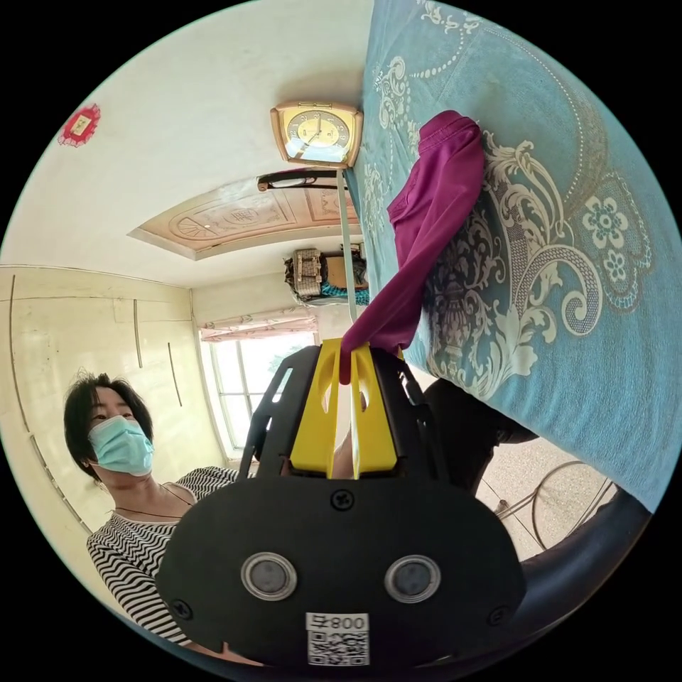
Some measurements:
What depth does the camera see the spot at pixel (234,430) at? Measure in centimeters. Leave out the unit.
387.6
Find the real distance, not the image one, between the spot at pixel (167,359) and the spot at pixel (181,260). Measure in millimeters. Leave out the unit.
1679
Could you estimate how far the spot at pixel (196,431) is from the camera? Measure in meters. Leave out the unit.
2.964
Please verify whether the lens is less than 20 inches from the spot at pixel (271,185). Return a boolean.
False
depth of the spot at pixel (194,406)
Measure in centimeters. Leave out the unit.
304.7
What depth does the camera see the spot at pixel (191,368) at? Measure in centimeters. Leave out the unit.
309.8
